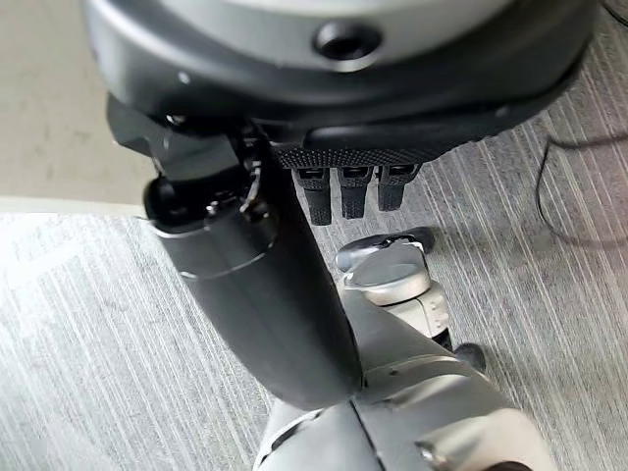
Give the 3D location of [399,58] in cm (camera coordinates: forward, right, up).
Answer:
(4.5, 1.3, 2.8)

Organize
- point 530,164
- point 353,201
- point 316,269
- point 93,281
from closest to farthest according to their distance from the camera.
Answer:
point 316,269 < point 353,201 < point 530,164 < point 93,281

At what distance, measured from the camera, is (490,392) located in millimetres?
129

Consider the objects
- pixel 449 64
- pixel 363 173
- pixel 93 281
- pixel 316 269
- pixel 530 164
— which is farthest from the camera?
pixel 93 281

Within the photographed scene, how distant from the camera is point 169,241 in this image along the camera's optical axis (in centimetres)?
6.1

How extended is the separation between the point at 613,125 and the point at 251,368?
2.278 feet

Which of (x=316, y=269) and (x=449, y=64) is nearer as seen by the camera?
(x=449, y=64)

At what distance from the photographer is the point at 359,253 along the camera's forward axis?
574mm

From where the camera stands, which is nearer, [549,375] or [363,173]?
[363,173]

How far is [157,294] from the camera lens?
69.6cm

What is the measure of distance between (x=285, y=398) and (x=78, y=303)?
2.872ft

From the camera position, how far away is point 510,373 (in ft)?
1.864

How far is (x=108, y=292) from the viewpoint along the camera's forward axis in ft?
2.374

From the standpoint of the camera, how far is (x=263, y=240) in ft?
0.220

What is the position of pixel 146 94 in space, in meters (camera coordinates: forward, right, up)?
(0.049, -0.027, 0.025)

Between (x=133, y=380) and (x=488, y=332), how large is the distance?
810 millimetres

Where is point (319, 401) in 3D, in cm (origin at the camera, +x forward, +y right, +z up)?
(9.7, 0.2, -5.1)

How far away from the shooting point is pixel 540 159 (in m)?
0.515

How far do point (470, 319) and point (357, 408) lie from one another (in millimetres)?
524

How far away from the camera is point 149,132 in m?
0.056

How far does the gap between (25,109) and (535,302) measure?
883 mm

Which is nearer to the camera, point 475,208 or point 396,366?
point 396,366

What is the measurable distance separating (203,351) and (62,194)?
0.422 m
